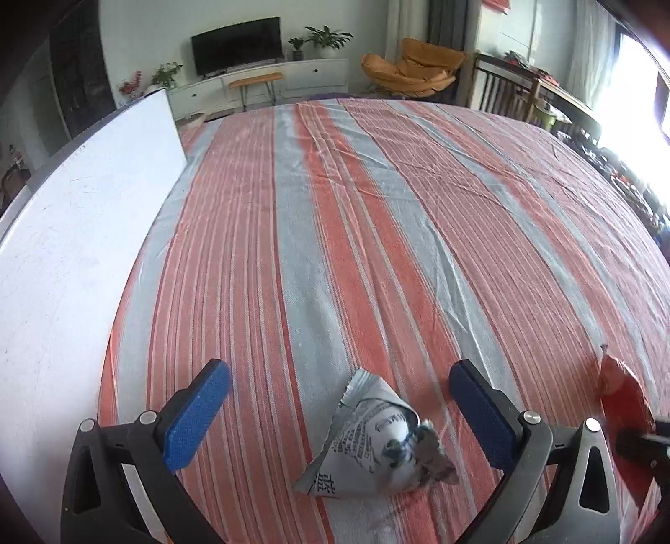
The distance from the camera to the spot at pixel (434, 184) is 20 cm.
A straight line from the spot at pixel (236, 77) to the spot at pixel (273, 442) would be 266 cm long.
Measured in 3D, the distance from the spot at pixel (459, 198) to the spot at pixel (190, 167) is 27 cm.
The z-distance from the camera to the spot at pixel (459, 198) is 19 cm.
